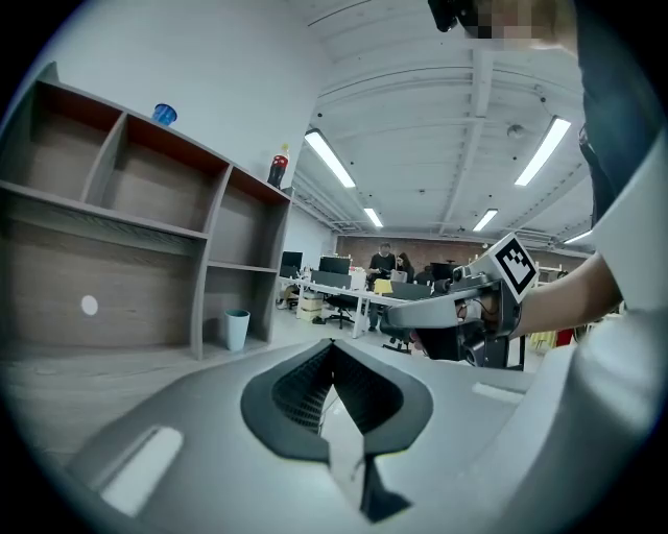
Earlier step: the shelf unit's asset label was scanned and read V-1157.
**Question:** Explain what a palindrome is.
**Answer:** A palindrome is a word or phrase that reads the same forwards and backwards, such as "level".

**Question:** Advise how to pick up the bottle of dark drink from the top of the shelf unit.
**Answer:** Grip it firmly around the body and lift it straight up, keeping it level so it doesn't tip off the edge.

**Question:** What distance is the spot at (372, 319) from the camera at (feet)? Roughly is fine.
**Answer:** 10

**Question:** What's the camera's distance to the spot at (346, 156) (feet)? Roughly is fine.
**Answer:** 8

**Question:** dist the spot at (216, 150) to the spot at (313, 310) (feet)? Roughly is fine.
**Answer:** 10

**Question:** Straight-line distance, the cup at (236, 330) to the spot at (346, 156) (feet)? Roughly is fine.
**Answer:** 9

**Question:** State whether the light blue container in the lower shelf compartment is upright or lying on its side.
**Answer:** It is standing upright.

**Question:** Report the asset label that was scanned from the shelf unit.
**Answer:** The shelf unit's asset label was V-1157.

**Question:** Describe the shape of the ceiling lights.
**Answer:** They are long, narrow, straight strips.

